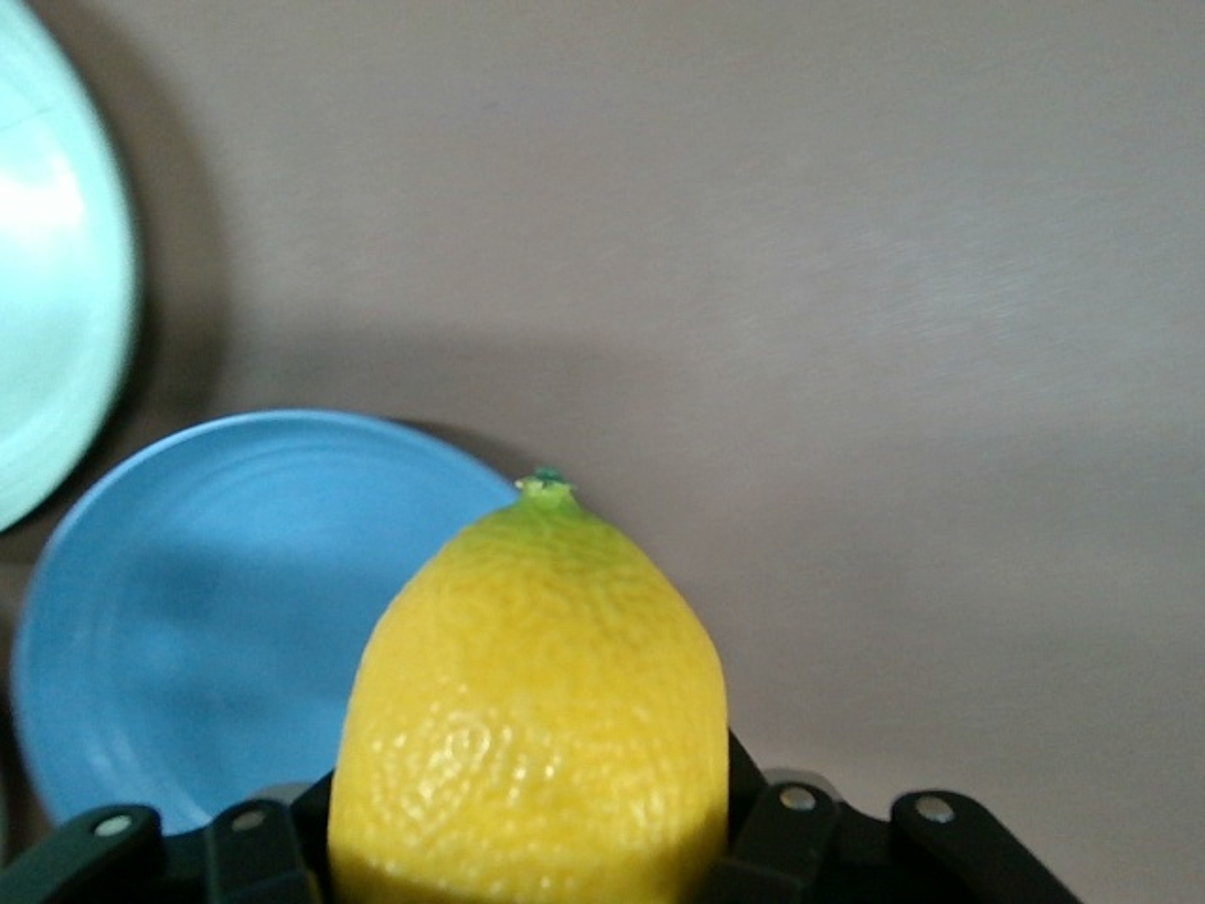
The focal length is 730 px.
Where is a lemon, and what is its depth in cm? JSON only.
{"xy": [537, 699], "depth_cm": 9.6}
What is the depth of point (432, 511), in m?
0.232
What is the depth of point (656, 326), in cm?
23.0
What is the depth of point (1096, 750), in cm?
24.8
